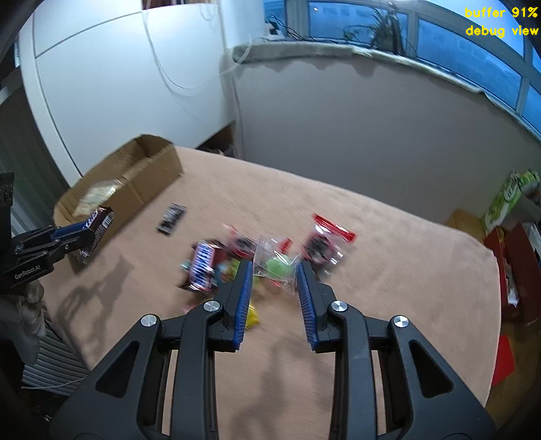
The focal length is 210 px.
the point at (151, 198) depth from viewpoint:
313 millimetres
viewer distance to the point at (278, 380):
145 millimetres
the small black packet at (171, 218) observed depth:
275 millimetres
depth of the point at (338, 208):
278 millimetres
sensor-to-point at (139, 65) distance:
359 millimetres
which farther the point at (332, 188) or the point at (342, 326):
The point at (332, 188)
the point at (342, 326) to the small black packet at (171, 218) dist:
272 millimetres
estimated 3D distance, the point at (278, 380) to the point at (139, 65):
686 millimetres
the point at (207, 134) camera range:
713 millimetres
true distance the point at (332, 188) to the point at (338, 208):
40 millimetres
